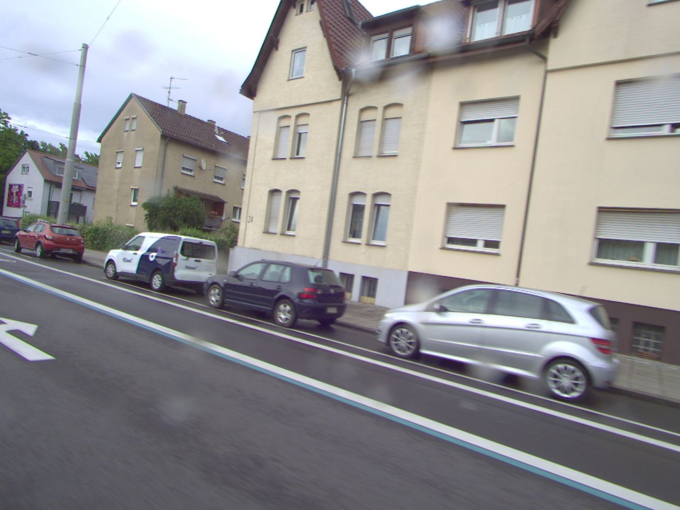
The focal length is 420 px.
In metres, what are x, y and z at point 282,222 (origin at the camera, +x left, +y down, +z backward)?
(2.46, -1.36, -18.16)

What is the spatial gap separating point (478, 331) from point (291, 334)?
3.83 meters

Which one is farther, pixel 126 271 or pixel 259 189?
pixel 259 189

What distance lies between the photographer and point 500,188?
12.7m

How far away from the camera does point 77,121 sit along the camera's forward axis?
24.5m

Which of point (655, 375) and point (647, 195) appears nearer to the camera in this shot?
point (655, 375)

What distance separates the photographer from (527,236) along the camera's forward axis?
11.9m

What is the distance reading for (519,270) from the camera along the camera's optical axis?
39.6ft

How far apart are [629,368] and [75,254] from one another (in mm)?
21310

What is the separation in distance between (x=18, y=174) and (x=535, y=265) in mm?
58981

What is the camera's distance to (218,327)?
848 centimetres

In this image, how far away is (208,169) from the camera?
32545mm

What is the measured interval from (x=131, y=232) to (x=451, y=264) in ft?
65.1

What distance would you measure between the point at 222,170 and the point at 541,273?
90.2 ft

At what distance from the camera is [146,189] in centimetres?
3016

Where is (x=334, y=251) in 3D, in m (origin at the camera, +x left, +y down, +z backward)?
(0.21, -0.11, -16.54)

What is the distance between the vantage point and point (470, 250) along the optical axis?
43.8ft

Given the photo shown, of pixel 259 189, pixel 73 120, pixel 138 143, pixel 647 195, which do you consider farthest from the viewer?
pixel 138 143

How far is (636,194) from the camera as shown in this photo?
10431 millimetres

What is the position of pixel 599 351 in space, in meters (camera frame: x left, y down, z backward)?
(-3.84, 1.37, -6.10)

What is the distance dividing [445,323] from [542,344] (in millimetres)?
1599

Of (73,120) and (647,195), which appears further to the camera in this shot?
(73,120)

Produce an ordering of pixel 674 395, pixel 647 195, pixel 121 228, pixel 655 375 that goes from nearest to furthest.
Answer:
pixel 674 395 < pixel 655 375 < pixel 647 195 < pixel 121 228
